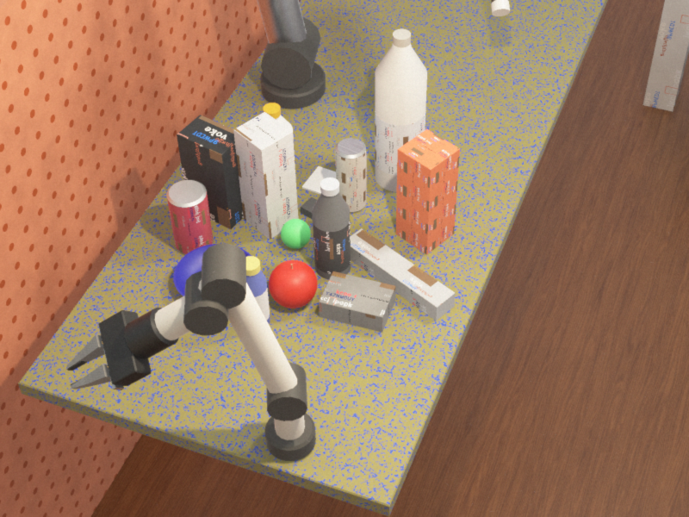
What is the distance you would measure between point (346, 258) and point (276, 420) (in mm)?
367

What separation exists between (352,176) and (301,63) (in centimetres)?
31.5

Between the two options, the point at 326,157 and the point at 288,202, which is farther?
the point at 326,157

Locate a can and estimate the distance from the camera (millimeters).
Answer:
(189,215), 1942 millimeters

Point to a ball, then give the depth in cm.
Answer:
(295, 233), 198.4 cm

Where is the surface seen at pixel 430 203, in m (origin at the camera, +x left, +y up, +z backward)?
(-0.140, 0.090, -1.920)

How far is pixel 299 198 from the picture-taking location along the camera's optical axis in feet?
6.92

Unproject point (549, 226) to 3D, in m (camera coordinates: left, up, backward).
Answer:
(-0.576, 0.091, -3.305)

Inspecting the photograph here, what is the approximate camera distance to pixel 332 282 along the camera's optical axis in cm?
191.3

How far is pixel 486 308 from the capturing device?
10.158ft

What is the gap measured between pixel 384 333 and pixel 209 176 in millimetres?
406

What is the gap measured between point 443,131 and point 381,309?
0.50m

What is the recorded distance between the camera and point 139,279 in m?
1.98

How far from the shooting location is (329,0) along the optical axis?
2542 mm

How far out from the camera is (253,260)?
181.6 centimetres

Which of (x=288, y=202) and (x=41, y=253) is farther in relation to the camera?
(x=41, y=253)

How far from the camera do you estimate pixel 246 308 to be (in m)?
1.50

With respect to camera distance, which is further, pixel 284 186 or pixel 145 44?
pixel 145 44

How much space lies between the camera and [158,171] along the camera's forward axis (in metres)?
2.55
